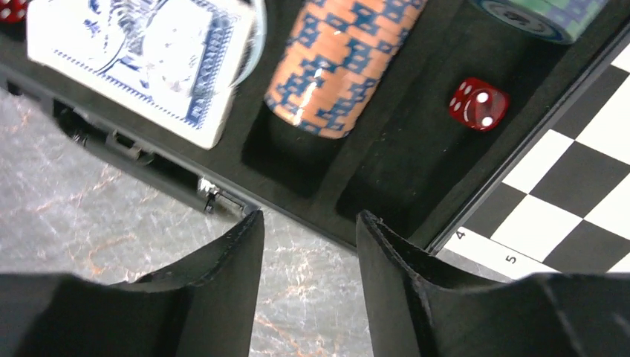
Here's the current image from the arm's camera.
How wide is the red die where the fingers would close on it?
Answer: 2.2 cm
From the camera, how far is the blue card deck?
Answer: 13.5 cm
depth of the checkered mat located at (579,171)
Answer: 17.9 cm
